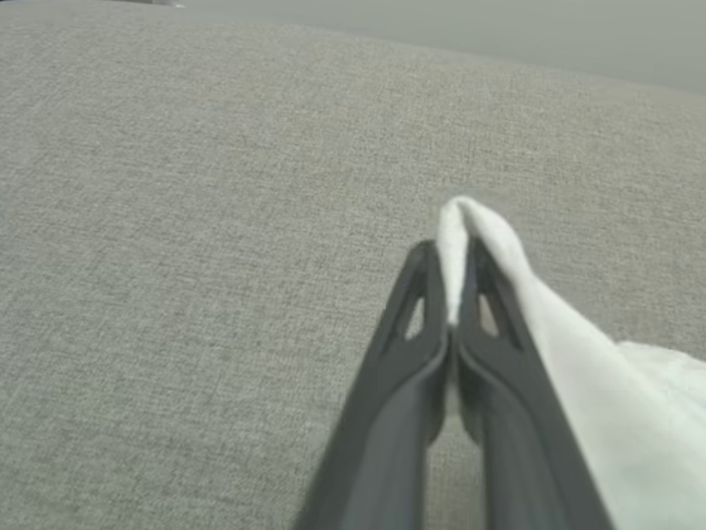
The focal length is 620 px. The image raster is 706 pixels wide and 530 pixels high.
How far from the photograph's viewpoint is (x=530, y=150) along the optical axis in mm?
277

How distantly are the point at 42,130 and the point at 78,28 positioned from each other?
119 millimetres

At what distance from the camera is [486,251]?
94 millimetres

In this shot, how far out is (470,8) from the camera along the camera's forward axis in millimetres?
580

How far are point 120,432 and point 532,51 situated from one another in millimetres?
547

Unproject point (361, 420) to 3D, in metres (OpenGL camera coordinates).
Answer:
(0.001, -0.018, -0.073)

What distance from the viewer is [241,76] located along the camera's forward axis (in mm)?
320

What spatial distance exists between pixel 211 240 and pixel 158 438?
0.250 feet

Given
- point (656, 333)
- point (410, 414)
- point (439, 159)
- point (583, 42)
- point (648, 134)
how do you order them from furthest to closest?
point (583, 42) > point (648, 134) > point (439, 159) > point (656, 333) > point (410, 414)

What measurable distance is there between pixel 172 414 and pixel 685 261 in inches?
7.49

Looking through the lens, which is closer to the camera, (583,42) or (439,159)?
(439,159)

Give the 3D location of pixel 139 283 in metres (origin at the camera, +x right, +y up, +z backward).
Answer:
(-0.070, -0.005, -0.215)

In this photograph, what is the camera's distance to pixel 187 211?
24.0cm

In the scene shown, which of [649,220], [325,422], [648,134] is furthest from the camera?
[648,134]

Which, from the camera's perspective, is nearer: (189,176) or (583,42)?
(189,176)

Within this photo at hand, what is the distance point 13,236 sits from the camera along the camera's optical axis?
0.756 feet

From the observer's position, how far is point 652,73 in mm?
574

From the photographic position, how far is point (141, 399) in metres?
0.18

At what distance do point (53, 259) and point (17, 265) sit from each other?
0.038 ft

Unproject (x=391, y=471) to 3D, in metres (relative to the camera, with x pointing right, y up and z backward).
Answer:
(0.004, -0.022, -0.068)

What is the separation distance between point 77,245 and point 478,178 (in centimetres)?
15.7

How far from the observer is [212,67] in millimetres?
326
